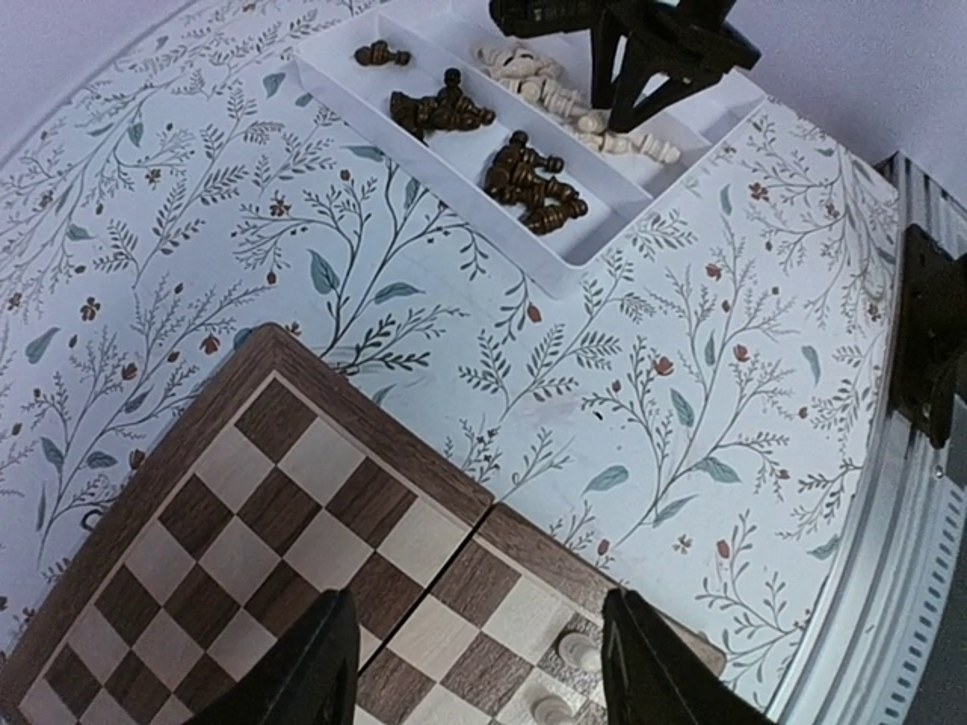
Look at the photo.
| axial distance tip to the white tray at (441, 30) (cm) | 38.8 |
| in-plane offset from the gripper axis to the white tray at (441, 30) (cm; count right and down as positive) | [-3.3, -17.2] |
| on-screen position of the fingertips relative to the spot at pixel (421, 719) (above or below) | above |
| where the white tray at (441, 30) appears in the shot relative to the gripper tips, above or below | above |
